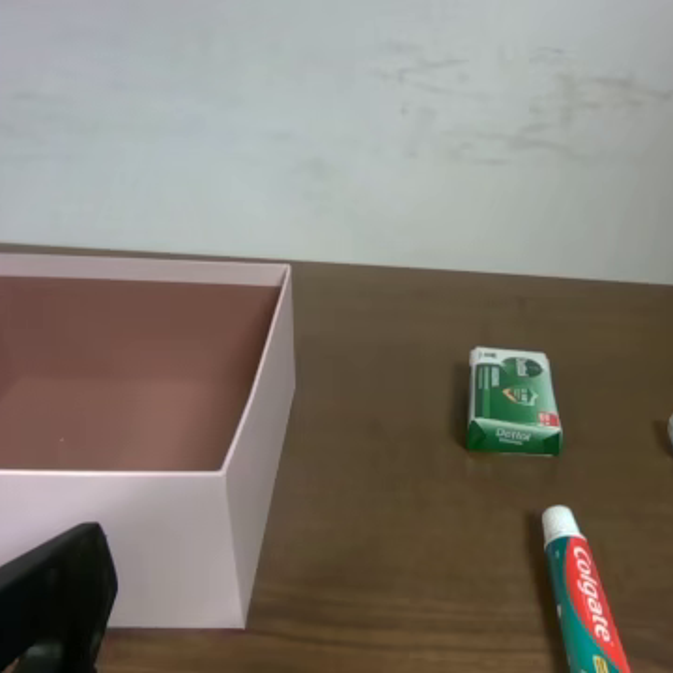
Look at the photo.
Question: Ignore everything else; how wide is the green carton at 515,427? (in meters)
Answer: Roughly 0.05 meters.

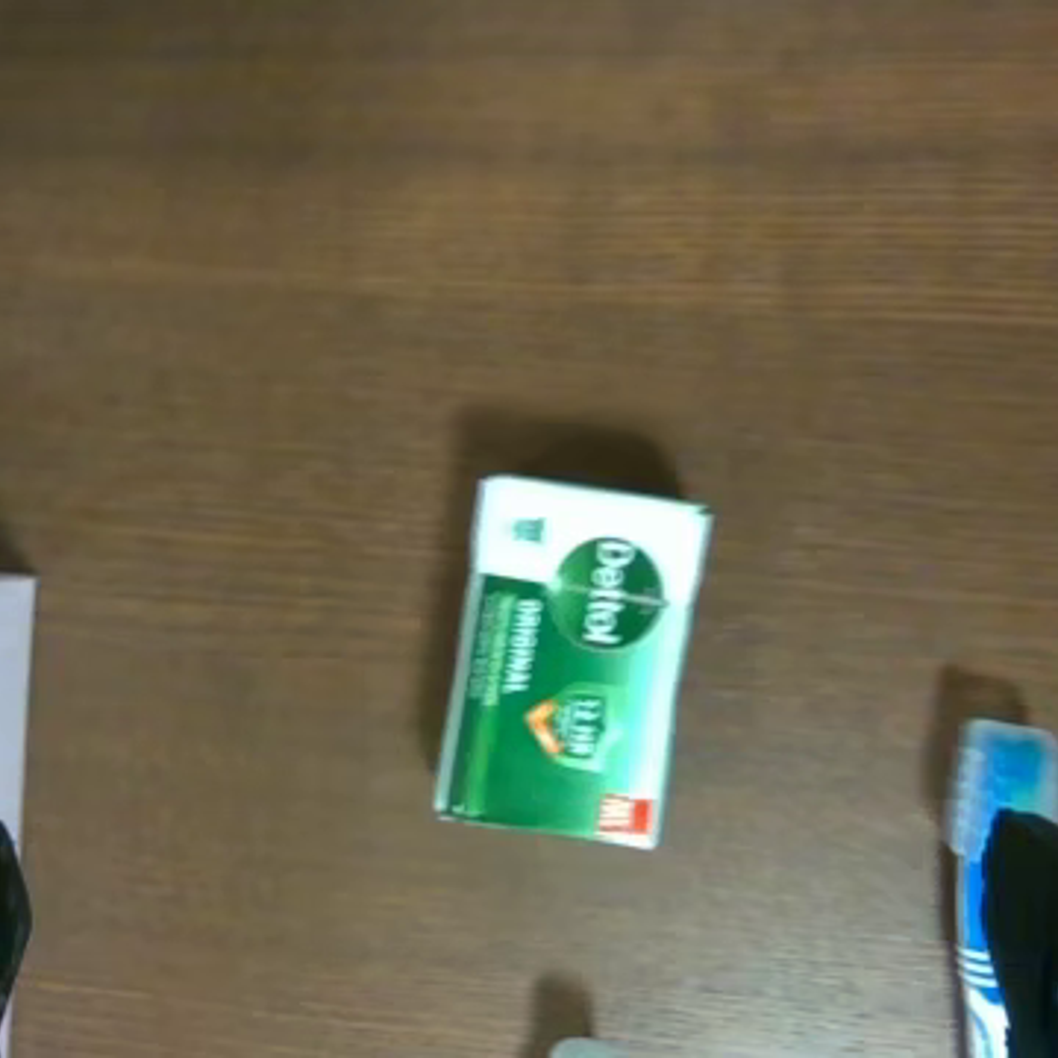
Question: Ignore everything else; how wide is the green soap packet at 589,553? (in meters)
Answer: Roughly 0.05 meters.

